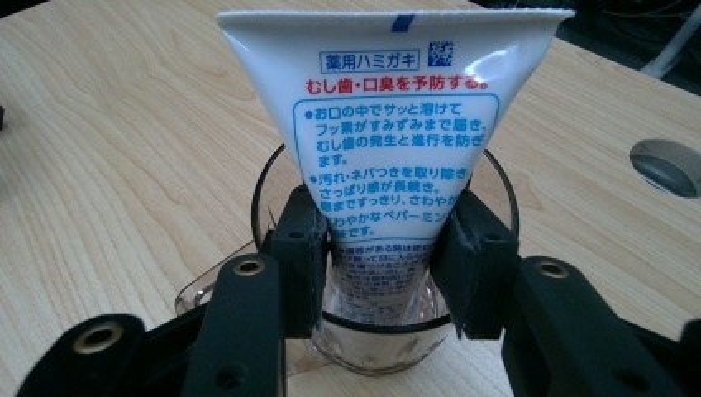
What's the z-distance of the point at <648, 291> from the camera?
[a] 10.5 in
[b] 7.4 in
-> b
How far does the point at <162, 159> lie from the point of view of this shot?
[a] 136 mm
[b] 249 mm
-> b
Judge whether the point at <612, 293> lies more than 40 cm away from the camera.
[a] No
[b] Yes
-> a
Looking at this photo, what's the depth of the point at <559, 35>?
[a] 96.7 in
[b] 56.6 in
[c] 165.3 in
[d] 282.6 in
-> b
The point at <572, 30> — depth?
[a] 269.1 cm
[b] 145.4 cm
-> b
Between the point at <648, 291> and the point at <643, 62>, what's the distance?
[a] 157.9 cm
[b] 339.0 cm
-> a
